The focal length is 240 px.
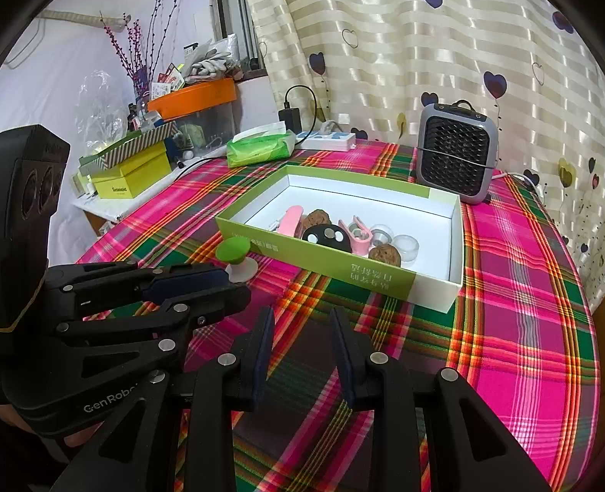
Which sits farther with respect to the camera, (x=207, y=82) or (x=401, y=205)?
(x=207, y=82)

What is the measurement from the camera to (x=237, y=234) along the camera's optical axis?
9.28 inches

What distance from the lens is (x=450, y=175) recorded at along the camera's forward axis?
0.27 meters

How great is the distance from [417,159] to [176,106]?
607 millimetres

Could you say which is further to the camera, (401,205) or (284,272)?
(401,205)

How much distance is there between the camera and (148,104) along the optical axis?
0.55m

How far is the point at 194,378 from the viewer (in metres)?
0.07

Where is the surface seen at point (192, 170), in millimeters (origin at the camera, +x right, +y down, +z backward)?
(-267, -186, -512)

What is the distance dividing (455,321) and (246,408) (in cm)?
16.8

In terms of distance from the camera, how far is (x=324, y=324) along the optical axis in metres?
0.17

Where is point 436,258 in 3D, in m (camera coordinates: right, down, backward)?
(0.132, 0.011, -0.207)

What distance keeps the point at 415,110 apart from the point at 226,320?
0.55 meters

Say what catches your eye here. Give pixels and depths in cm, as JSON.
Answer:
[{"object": "orange-lidded bin", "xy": [193, 97], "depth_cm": 48.6}, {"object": "vase", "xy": [141, 84], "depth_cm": 58.8}, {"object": "yellow box", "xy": [128, 180], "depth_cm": 42.6}]

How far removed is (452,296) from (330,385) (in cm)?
10.9

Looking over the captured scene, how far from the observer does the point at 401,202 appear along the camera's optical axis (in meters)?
0.28

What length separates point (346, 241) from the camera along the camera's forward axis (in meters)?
0.22

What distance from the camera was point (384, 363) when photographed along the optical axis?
7.3cm

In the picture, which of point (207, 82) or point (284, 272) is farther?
point (207, 82)
